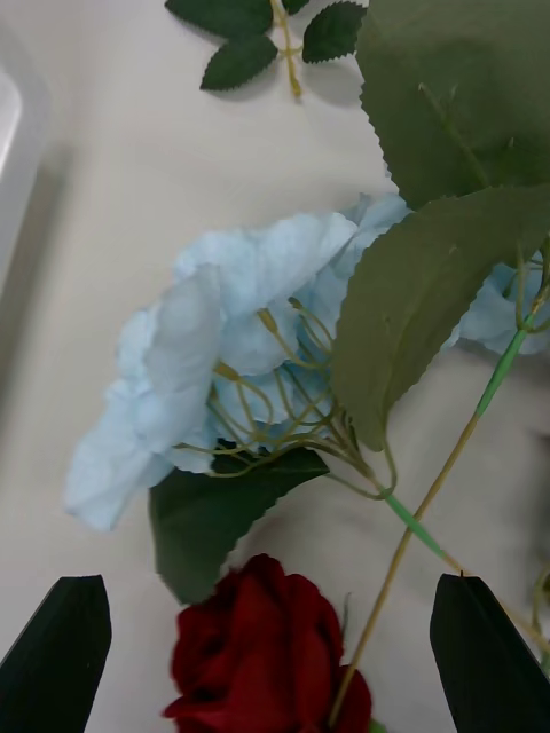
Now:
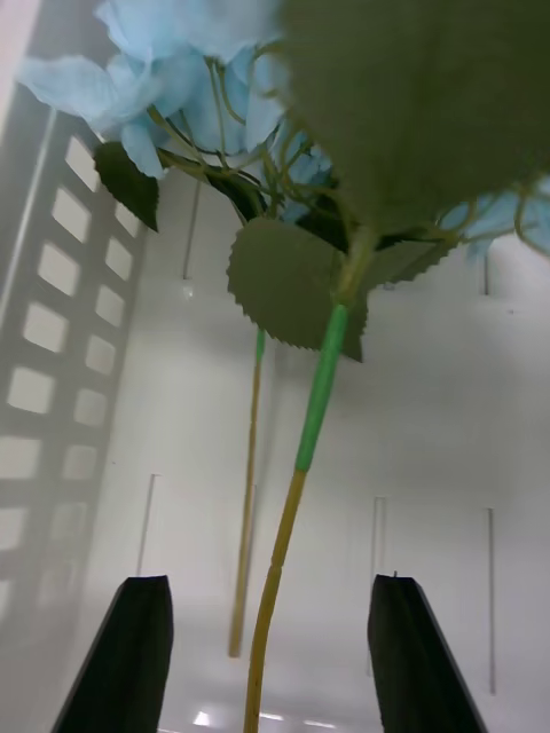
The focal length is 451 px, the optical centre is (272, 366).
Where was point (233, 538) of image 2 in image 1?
out of view
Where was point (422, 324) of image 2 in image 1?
out of view
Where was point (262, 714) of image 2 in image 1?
out of view
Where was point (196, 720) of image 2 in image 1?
out of view
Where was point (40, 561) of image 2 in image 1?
out of view
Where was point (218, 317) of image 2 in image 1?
out of view
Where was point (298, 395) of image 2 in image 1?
out of view
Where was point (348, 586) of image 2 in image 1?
out of view
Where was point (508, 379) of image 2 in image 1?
out of view
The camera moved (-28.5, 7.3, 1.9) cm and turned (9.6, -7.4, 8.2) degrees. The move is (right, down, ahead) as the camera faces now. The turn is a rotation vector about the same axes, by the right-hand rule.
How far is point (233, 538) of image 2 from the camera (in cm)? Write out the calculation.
Match in image 1: out of view, so can't triangulate
Depth by eye ≈ 20.9 cm
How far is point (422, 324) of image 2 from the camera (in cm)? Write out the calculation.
Match in image 1: out of view, so can't triangulate
Depth by eye ≈ 22.7 cm
